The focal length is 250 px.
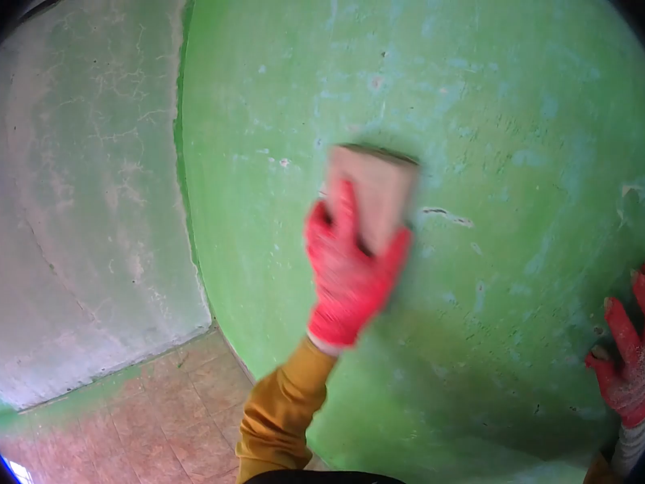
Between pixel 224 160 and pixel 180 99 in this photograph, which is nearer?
pixel 224 160

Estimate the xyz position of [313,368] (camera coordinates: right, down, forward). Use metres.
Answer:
(-0.010, 0.142, 0.251)

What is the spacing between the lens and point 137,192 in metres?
0.911

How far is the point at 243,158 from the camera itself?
1.691 ft

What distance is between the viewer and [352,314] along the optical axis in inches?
9.69

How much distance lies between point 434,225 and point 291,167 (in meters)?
0.255

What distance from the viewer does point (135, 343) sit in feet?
4.322

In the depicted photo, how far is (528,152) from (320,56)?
0.279 m

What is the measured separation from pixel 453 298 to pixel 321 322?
15.2 cm

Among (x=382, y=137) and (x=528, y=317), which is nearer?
(x=528, y=317)

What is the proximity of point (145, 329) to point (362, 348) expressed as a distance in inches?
67.08

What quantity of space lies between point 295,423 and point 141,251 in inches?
49.89

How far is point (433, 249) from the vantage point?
249 mm

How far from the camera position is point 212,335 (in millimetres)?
1847

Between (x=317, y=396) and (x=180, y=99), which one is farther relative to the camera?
(x=180, y=99)

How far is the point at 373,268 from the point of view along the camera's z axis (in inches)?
9.54

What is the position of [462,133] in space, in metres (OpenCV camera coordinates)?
(0.128, -0.101, 0.185)

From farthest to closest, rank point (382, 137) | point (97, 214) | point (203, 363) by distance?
1. point (203, 363)
2. point (97, 214)
3. point (382, 137)

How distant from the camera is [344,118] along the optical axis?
0.285 meters

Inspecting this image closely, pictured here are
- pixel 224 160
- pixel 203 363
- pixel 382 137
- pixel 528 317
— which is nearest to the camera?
pixel 528 317

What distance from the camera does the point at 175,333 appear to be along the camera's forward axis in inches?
61.36

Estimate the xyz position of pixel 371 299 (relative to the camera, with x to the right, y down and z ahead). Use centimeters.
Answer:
(5.0, 5.9, 24.4)

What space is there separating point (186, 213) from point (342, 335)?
1.201 m
